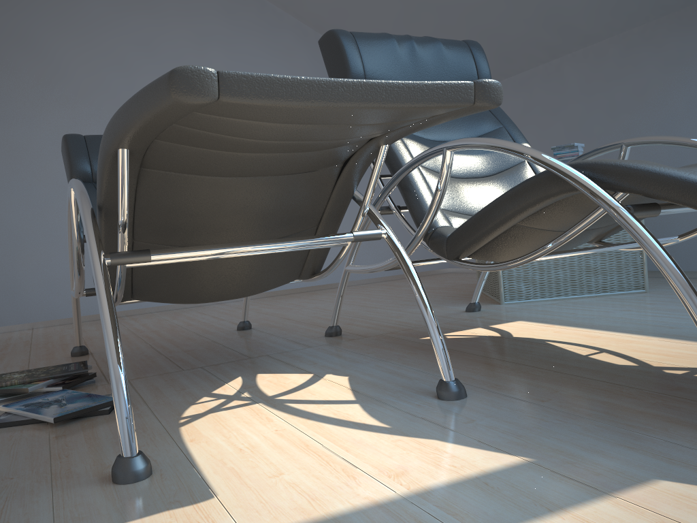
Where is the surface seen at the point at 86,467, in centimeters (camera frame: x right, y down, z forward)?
(-54, 42, 124)

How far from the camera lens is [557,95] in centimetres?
419

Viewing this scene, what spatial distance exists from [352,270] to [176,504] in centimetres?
141

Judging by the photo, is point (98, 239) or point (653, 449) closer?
point (653, 449)

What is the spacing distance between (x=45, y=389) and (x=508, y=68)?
12.5ft

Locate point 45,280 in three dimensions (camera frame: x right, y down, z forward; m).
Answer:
(-2.01, 0.13, 4.01)

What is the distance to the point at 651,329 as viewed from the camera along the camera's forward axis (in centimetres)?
212

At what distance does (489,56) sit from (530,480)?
397cm

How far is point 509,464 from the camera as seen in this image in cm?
106

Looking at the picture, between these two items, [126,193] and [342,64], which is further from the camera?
[342,64]

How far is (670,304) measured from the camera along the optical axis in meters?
2.62

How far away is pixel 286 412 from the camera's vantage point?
4.94 feet

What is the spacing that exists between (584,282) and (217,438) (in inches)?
90.5

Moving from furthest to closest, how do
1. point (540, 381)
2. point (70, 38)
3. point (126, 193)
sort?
point (70, 38), point (540, 381), point (126, 193)

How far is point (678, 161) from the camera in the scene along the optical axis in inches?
136

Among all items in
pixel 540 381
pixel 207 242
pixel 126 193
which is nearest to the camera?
pixel 126 193

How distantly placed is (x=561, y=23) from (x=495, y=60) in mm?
679

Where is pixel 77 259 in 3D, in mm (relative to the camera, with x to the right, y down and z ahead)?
(-889, -8, 1979)

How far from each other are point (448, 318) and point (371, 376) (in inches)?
42.2

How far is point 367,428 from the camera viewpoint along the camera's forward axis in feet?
4.33

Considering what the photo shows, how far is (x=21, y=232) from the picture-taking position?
12.9ft

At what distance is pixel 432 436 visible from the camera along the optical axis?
4.04ft

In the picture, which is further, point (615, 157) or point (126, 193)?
point (615, 157)
